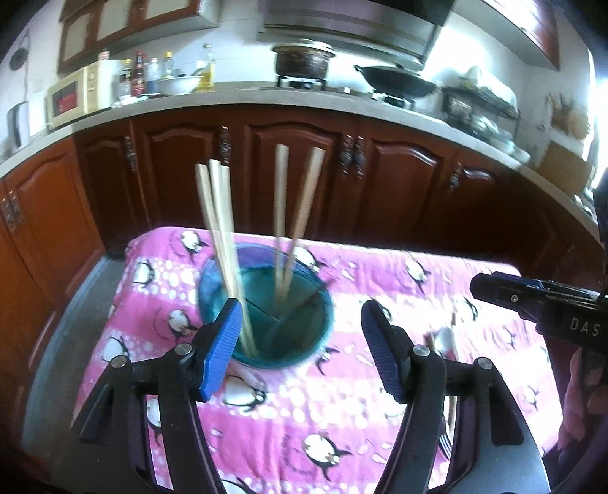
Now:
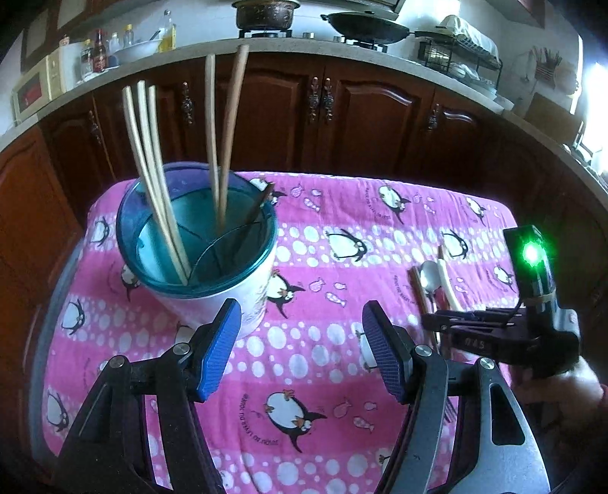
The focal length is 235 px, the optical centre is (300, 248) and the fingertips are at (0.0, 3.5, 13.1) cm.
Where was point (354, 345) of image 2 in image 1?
[377, 398]
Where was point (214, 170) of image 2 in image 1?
[281, 256]
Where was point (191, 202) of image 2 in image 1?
[254, 277]
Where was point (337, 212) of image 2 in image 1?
[369, 283]
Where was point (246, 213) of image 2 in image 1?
[306, 295]
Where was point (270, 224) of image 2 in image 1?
[328, 310]
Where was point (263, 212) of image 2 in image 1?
[320, 297]
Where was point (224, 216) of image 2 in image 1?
[285, 295]
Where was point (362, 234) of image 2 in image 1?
[388, 302]
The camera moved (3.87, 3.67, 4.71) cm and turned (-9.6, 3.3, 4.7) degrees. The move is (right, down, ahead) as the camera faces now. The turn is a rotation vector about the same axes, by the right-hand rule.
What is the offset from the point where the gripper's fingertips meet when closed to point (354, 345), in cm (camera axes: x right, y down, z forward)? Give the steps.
Same point in image 1: (377, 398)
Lens distortion: too large to triangulate
Depth by eye ≈ 22.2 cm
Right of the camera ≈ 5.5 cm
Down from the camera ≈ 10.0 cm
Offset = (right, down, depth) − fingertips = (5.5, 10.0, 22.2) − (0.0, 3.5, 13.1) = (5.5, 6.5, 9.1) cm
If I closed now, would that point be between the fingertips? no
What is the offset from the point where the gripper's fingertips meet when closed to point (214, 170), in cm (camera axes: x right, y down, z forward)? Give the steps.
Same point in image 1: (281, 256)
Lens distortion: too large to triangulate
Depth by eye ≈ 18.0 cm
Right of the camera ≈ -7.3 cm
Down from the camera ≈ -6.5 cm
Offset = (right, down, depth) − fingertips = (-7.3, -6.5, 18.0) − (0.0, 3.5, 13.1) = (-7.3, -10.0, 4.9) cm
If I closed now, would that point be between the fingertips? no
